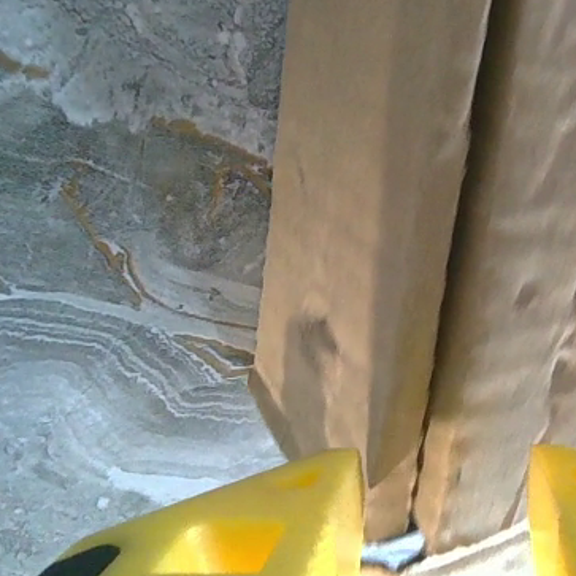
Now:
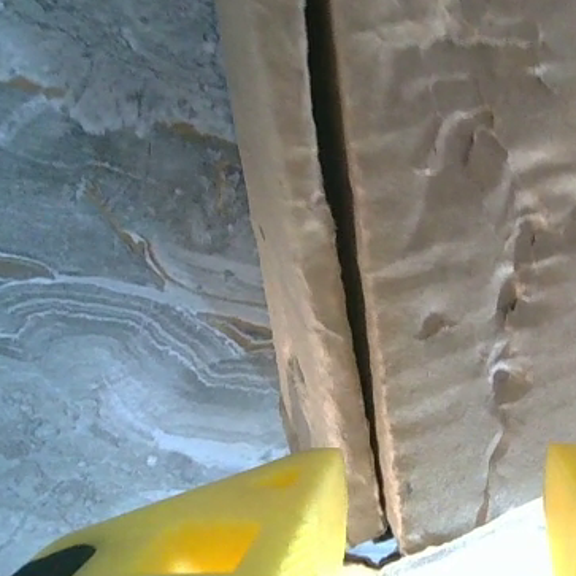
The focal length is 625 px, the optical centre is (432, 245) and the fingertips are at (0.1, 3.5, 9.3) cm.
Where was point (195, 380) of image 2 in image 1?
[164, 410]
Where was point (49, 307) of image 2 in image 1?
[0, 327]
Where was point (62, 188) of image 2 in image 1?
[33, 186]
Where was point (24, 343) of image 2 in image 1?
out of view
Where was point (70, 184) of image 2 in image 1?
[43, 183]
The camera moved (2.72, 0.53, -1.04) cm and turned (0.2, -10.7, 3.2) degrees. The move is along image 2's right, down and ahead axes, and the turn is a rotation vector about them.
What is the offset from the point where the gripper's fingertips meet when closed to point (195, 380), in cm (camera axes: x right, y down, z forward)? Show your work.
In image 1: (164, 410)
Lens distortion: small
With the camera's turn undone = (164, 410) rotated by (-0.2, 10.7, -3.2) degrees = (302, 414)
Shift in x = 302 - 195 = 107 px
Pixels from centre = 302 - 432 = -130 px
Depth = (focal length * move right - pixels from centre * move ahead) / shift = (625 * 2.72 - (-130) * (-1.04)) / 107 = (1700 - 135.2) / 107 = 1564.8 / 107 = 14.6 cm
Right of the camera = (x - centre x) * depth / focal length = (195 - 432) * 14.6 / 625 = -5.5 cm
Down from the camera = (y - centre y) * depth / focal length = (380 - 245) * 14.6 / 625 = 3.2 cm
Offset = (right, down, depth) - fingertips = (-5.5, 3.2, 14.6) - (0.1, 3.5, 9.3) = (-5.6, -0.3, 5.3) cm
Is that point where the fingertips would close? no
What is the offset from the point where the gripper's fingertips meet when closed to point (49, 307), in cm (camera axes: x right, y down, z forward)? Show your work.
In image 1: (0, 327)
Lens distortion: small
With the camera's turn undone = (0, 327) rotated by (-0.2, 10.7, -3.2) degrees = (159, 340)
Shift in x = 159 - 49 = 110 px
Pixels from centre = 159 - 432 = -273 px
Depth = (focal length * move right - pixels from centre * move ahead) / shift = (625 * 2.72 - (-273) * (-1.04)) / 110 = (1700 - 283.92) / 110 = 1416.08 / 110 = 12.9 cm
Right of the camera = (x - centre x) * depth / focal length = (49 - 432) * 12.9 / 625 = -7.9 cm
Down from the camera = (y - centre y) * depth / focal length = (307 - 245) * 12.9 / 625 = 1.3 cm
Offset = (right, down, depth) - fingertips = (-7.9, 1.3, 12.9) - (0.1, 3.5, 9.3) = (-8.0, -2.2, 3.6) cm
Is that point where the fingertips would close? no
